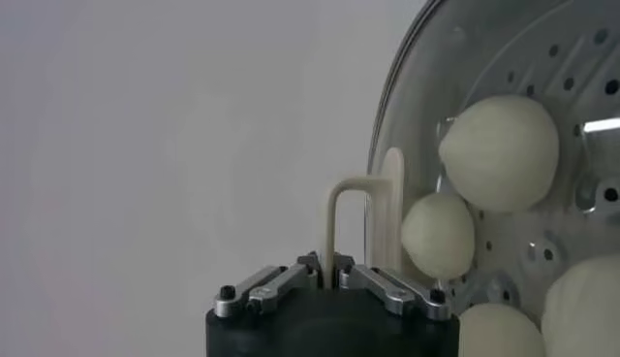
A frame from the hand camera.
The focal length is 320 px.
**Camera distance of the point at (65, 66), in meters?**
0.438m

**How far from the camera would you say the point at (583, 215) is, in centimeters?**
17.7cm

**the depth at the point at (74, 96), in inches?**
17.4in

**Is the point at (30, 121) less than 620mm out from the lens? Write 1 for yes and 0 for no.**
1

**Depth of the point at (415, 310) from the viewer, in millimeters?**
148mm

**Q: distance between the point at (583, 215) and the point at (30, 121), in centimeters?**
61.3cm

